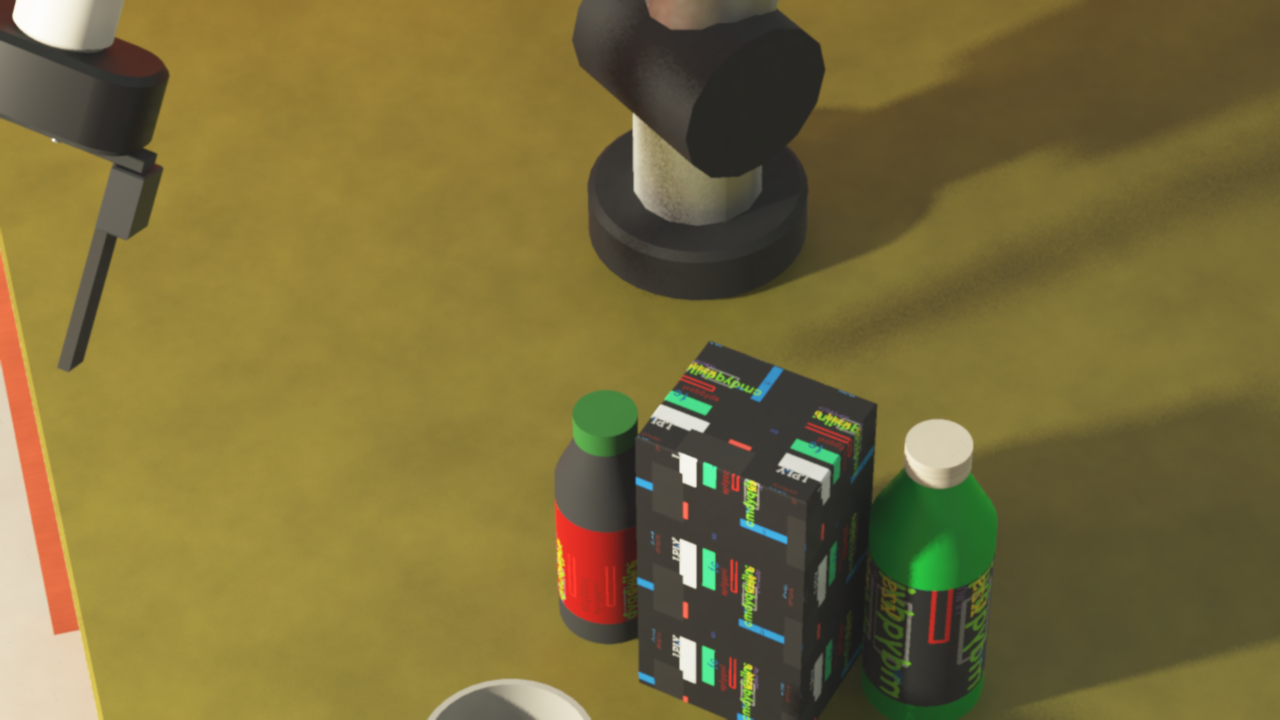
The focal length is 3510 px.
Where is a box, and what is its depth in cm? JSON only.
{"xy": [752, 538], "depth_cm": 155.3}
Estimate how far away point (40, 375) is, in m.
1.817
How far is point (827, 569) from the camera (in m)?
1.581
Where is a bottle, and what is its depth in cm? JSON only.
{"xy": [929, 581], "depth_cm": 157.5}
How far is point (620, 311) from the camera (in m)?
1.847
